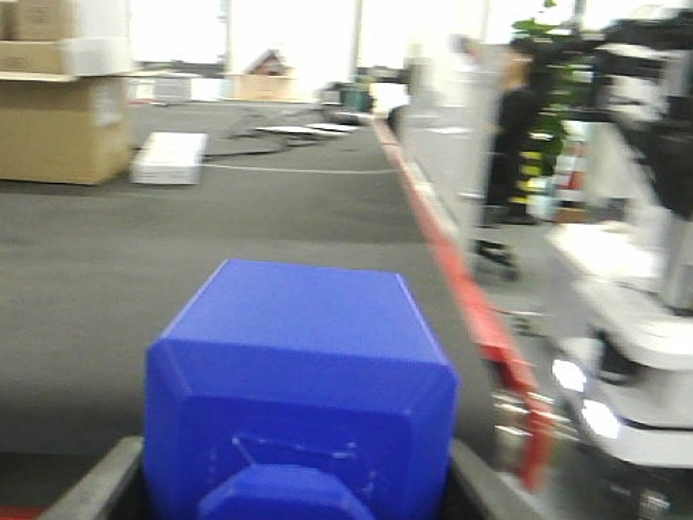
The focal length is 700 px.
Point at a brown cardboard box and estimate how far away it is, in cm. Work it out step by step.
Position in the image: (48, 27)
Edges: (17, 20), (73, 20)
Span in the image = 73 - 17 = 56 px
Physical span ~ 12.1 cm
Depth = focal length * physical span / span in the image = 700 * 12.1 / 56 = 151.2 cm
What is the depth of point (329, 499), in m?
0.094
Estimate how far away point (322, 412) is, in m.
0.095
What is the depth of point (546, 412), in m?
0.721
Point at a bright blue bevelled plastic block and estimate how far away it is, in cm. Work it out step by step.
Position in the image: (301, 382)
Edges: (146, 440), (446, 465)
Span in the image = sqrt((446 - 146)**2 + (465 - 440)**2) = 301 px
Physical span ~ 4.5 cm
Depth = focal length * physical span / span in the image = 700 * 4.5 / 301 = 10.5 cm
